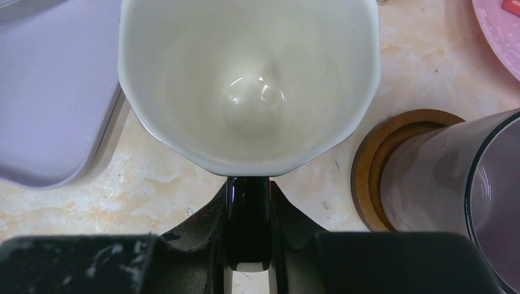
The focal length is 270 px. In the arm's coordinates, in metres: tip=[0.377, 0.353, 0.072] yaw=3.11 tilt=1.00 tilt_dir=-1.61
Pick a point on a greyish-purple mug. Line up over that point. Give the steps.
Greyish-purple mug: pixel (454, 177)
Going straight down, the gripper lands at: (253, 185)
Gap right in the picture ~ 0.091 m
Gap up in the picture ~ 0.004 m
Picture right, in the arm's axes = (cos(yaw), sin(yaw)) = (cos(3.11), sin(3.11)) = (-1.000, 0.032)
Picture up, in the arm's axes = (-sin(yaw), cos(yaw)) = (-0.032, -1.000)
Move = gap right * picture right + gap up * picture up = 0.091 * (-1.000, 0.032) + 0.004 * (-0.032, -1.000) = (-0.091, -0.001) m
Target = tip + move = (0.377, 0.353) + (-0.091, -0.001) = (0.286, 0.352) m
Distance to move = sqrt((-0.091)**2 + (-0.001)**2) = 0.091 m
Lined up already (within 0.02 m)? 0.091 >= 0.02, so no
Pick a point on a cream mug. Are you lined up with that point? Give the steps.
Cream mug: pixel (248, 79)
Going straight down, the gripper lands at: (253, 185)
Gap right in the picture ~ -0.003 m
Gap up in the picture ~ 0.059 m
Picture right, in the arm's axes = (cos(yaw), sin(yaw)) = (cos(3.11), sin(3.11)) = (-1.000, 0.032)
Picture up, in the arm's axes = (-sin(yaw), cos(yaw)) = (-0.032, -1.000)
Move = gap right * picture right + gap up * picture up = -0.003 * (-1.000, 0.032) + 0.059 * (-0.032, -1.000) = (0.001, -0.059) m
Target = tip + move = (0.377, 0.353) + (0.001, -0.059) = (0.378, 0.294) m
Distance to move = sqrt(0.001**2 + (-0.059)**2) = 0.059 m
Lined up (within 0.02 m)? 0.059 >= 0.02, so no
